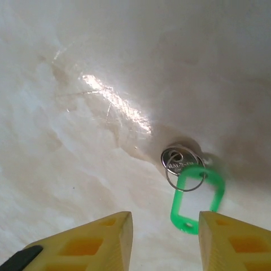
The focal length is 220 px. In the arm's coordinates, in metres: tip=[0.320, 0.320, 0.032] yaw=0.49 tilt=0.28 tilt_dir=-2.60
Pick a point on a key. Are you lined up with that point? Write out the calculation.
Key: pixel (197, 199)
Going straight down, the gripper lands at: (177, 188)
Gap right in the image ≈ 0.011 m
Gap up in the image ≈ -0.005 m
Image right, in the arm's axes = (cos(yaw), sin(yaw)) = (cos(0.49), sin(0.49)) = (0.882, 0.471)
Image up, in the arm's axes = (-sin(yaw), cos(yaw)) = (-0.471, 0.882)
Move = gap right × image right + gap up × image up = 0.011 × (0.882, 0.471) + (-0.005) × (-0.471, 0.882) = (0.012, 0.001) m
Target = tip + move = (0.320, 0.320) + (0.012, 0.001) = (0.332, 0.321) m
Distance to move = √(0.012² + 0.001²) = 0.012 m
Lined up (within 0.02 m)? 0.012 < 0.02, so yes
